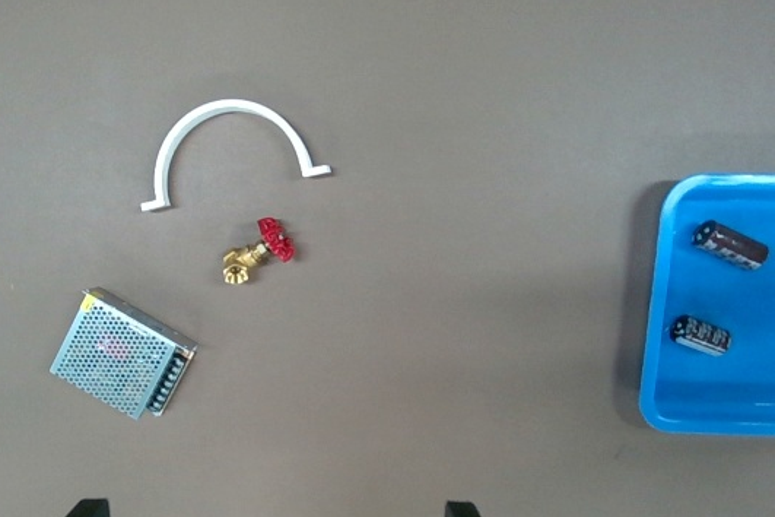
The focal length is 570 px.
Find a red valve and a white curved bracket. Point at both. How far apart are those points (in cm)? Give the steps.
Red valve: at (280, 246), depth ≈ 56.8 cm
White curved bracket: at (212, 108), depth ≈ 56.9 cm
Gap in the image plane ≈ 15.5 cm
Depth gap = 56.9 - 56.8 = 0.1 cm
Total distance = sqrt(gap in the image plane^2 + depth gap^2) = sqrt(15.5^2 + 0.1^2) = 15.5 cm
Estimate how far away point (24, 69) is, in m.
0.593
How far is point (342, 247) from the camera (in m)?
0.607
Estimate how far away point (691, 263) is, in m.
0.586
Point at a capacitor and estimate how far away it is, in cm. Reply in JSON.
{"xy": [692, 333], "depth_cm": 56.9}
